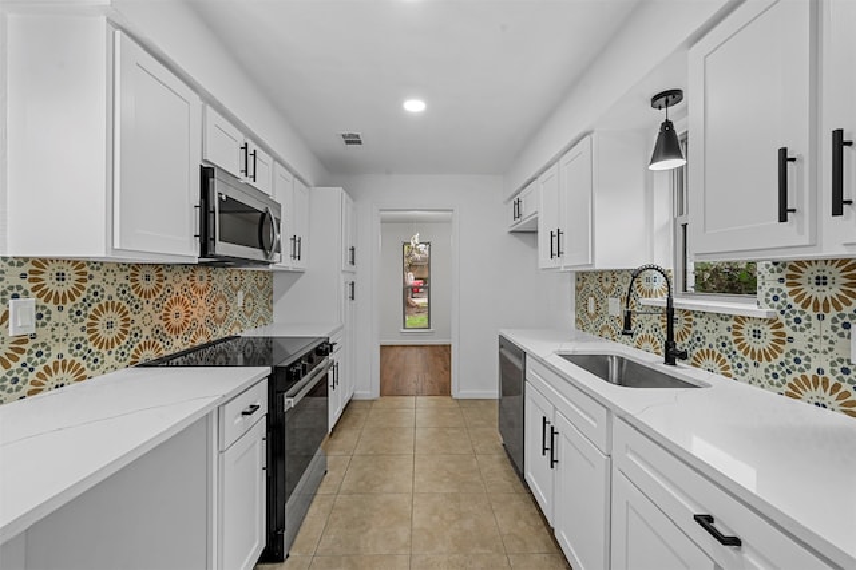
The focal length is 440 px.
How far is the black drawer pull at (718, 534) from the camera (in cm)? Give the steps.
Edges: (696, 514), (738, 547)
Real size: about 11.5 cm
Size in pixels = sqrt((738 - 696)^2 + (547 - 514)^2) = 53 px
Distance = focal length * real size / size in pixels = 440 * 11.5 / 53 = 95.5 cm
